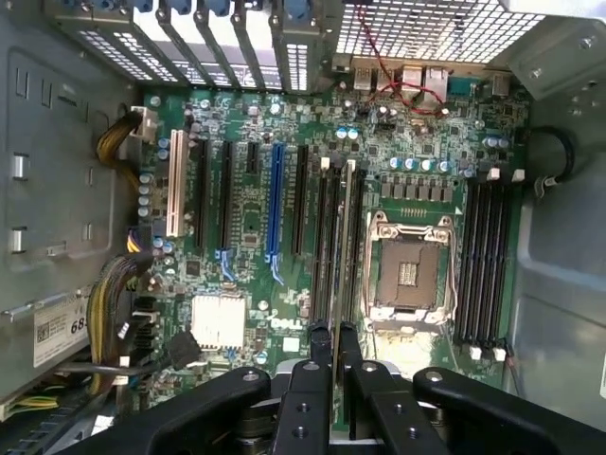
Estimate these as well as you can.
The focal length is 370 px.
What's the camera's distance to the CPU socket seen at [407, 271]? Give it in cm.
Looks like 31.4 centimetres.
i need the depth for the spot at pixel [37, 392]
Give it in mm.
The spot at pixel [37, 392] sits about 259 millimetres away.
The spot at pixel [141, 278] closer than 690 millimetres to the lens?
Yes.
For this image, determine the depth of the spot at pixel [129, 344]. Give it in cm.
Its depth is about 28.1 centimetres.
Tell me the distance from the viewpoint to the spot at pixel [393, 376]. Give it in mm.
Around 107 millimetres.
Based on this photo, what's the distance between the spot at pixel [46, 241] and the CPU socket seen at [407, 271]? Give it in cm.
Around 25.9 centimetres, point to point.
